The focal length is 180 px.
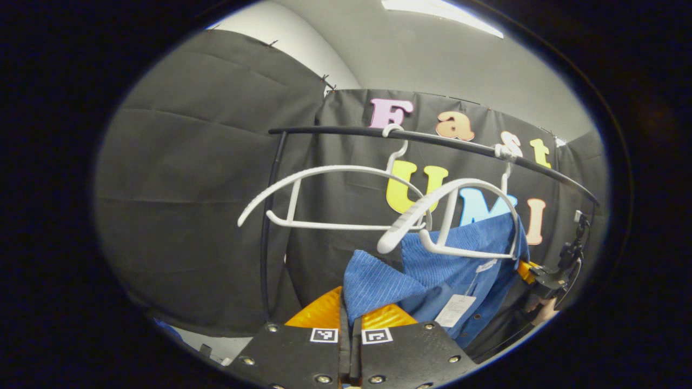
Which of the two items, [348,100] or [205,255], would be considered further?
[348,100]

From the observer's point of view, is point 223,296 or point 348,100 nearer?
point 223,296

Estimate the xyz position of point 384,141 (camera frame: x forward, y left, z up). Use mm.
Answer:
(951, -221, 367)

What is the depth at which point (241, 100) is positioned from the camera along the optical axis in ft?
2.053

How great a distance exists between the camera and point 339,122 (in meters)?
1.060

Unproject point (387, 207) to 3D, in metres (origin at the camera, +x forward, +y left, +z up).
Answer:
(0.888, -0.218, -0.062)

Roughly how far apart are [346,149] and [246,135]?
58.5 centimetres

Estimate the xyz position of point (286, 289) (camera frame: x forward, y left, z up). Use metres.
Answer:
(0.956, 0.406, -0.708)

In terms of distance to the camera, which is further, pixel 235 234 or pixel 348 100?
pixel 348 100

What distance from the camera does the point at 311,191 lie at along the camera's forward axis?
101.3cm

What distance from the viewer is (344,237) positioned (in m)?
0.883

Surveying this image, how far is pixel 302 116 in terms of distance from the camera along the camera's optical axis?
1.017m

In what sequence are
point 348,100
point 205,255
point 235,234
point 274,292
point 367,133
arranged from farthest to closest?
point 348,100
point 274,292
point 235,234
point 205,255
point 367,133

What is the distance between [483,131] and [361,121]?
2.572 feet

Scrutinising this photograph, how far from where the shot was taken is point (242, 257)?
735 millimetres

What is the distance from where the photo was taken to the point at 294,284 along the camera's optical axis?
0.986 meters

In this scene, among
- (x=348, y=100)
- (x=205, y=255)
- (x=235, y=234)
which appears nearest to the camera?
(x=205, y=255)

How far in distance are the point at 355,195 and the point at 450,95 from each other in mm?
2715

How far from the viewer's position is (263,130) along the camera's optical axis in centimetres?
79.0

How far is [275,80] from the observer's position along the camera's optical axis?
0.772 m

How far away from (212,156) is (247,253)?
581 mm

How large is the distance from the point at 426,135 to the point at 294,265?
106.8cm

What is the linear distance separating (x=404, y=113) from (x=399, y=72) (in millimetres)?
1782
